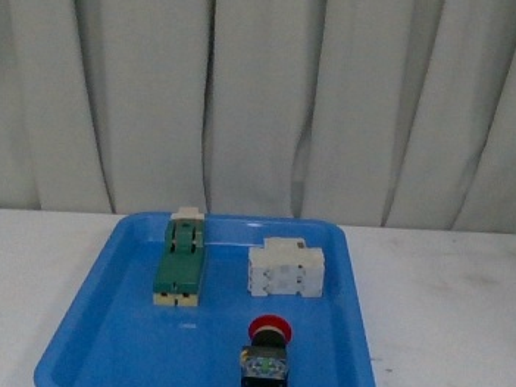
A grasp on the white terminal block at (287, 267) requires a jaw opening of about 7.3 cm.
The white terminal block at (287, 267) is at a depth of 58.8 cm.
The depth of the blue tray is 52.1 cm.
